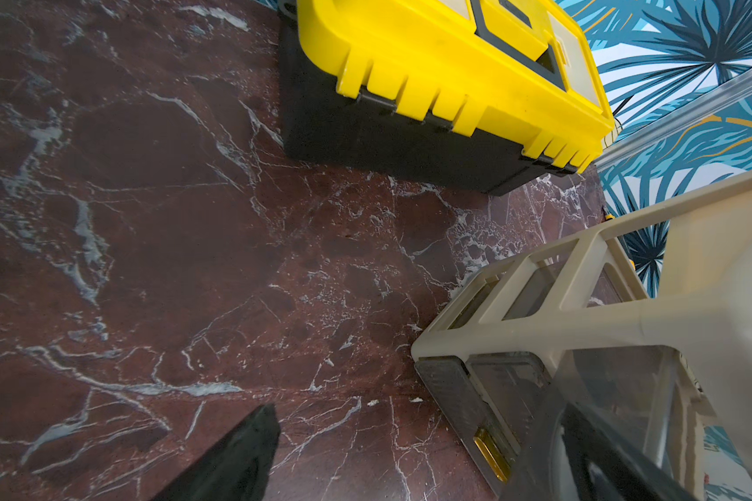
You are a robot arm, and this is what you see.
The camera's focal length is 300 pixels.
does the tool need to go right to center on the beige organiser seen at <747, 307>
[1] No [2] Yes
[2] Yes
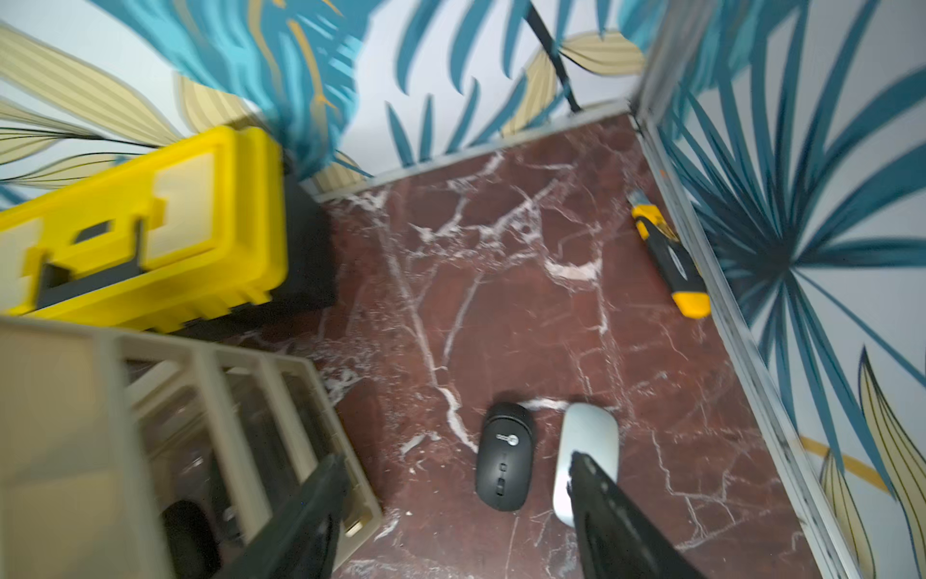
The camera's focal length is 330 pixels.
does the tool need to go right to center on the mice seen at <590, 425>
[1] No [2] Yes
[2] Yes
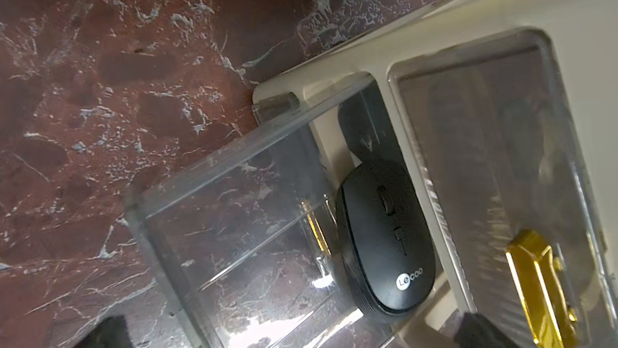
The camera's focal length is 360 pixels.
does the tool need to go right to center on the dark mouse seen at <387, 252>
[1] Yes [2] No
[1] Yes
